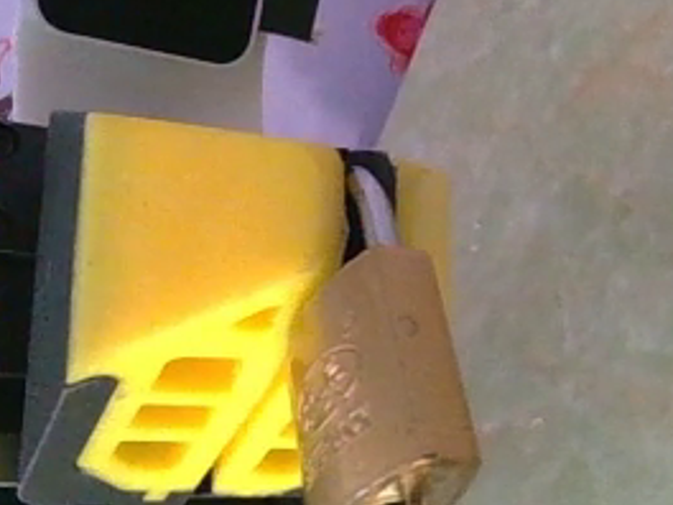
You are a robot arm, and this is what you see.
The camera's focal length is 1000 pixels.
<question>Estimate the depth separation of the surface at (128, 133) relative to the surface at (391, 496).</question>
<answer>29 millimetres</answer>
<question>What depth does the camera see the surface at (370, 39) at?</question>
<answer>742 millimetres</answer>
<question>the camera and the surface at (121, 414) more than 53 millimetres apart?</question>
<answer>yes</answer>
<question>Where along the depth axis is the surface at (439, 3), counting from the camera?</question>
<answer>645 millimetres</answer>
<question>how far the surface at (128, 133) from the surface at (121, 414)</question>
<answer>35 millimetres</answer>
